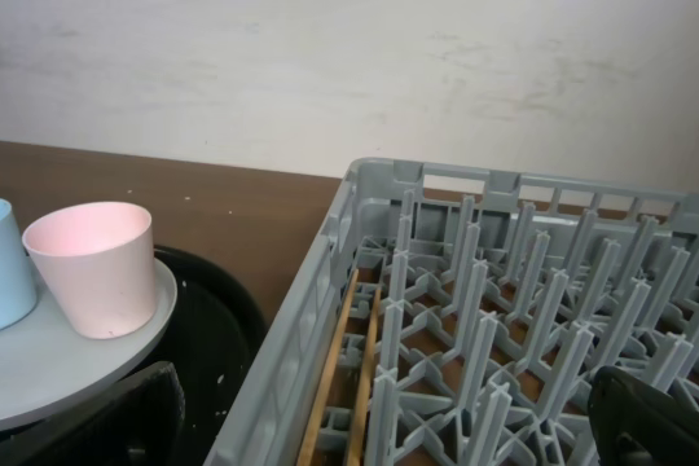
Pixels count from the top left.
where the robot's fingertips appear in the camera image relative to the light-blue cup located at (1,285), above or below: below
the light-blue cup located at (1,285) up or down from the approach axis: down
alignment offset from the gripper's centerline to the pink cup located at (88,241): 22.5 cm left, 6.9 cm down
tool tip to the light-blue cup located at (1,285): 34.8 cm
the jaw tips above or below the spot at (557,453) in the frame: above
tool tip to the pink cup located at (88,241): 31.8 cm
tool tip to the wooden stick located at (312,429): 17.8 cm
